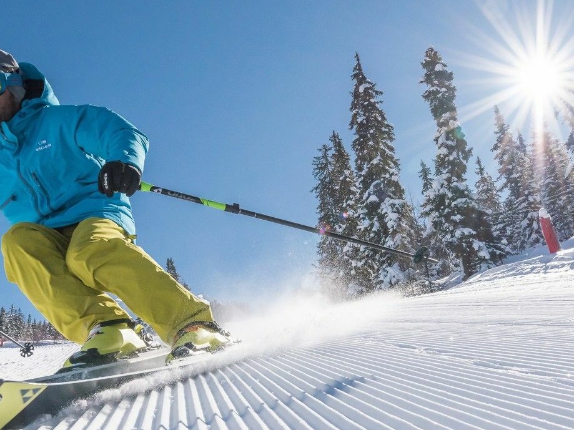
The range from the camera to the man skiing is 2.1 m.
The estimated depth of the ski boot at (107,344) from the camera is 1.9 m.
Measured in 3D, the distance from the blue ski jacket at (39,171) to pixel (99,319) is 0.6 m.
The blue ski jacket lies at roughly 2.1 m from the camera.
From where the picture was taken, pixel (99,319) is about 1.9 m away.
